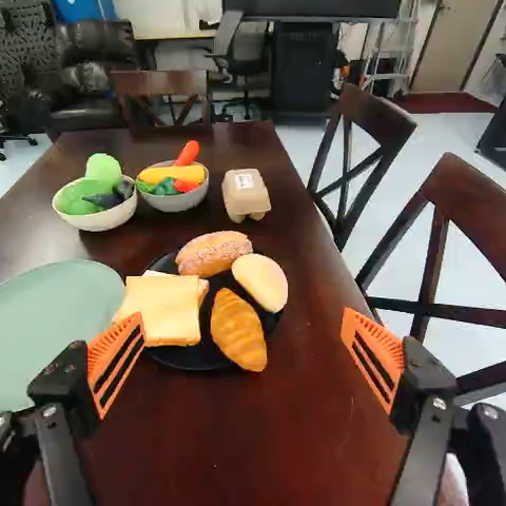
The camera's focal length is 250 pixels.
Prompt: Teleop here, how wide is the smooth pale roll seen at column 260, row 280 so I can set the jaws, in m? Format: JSON
Response: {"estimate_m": 0.063}

Prompt: longest dimension the smooth pale roll seen at column 260, row 280
(in m) Format: JSON
Response: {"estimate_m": 0.104}

Prompt: I'd like the distance from the camera to the black plate seen at column 187, row 357. (in m) Format: JSON
Response: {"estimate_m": 0.348}

